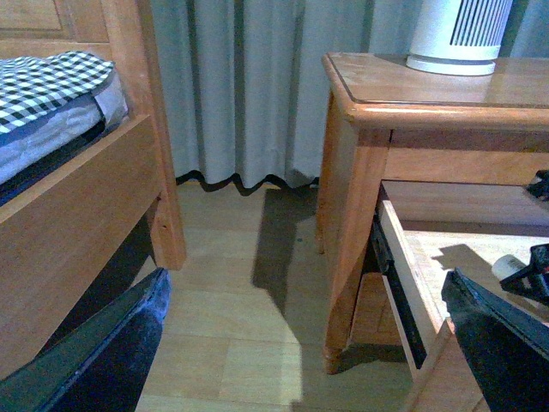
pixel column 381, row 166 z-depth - 39cm
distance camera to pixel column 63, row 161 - 45cm
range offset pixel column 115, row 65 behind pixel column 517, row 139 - 19cm
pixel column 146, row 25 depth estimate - 55cm
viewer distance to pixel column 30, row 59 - 52cm
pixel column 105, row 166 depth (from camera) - 47cm
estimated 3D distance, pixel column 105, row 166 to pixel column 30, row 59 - 23cm
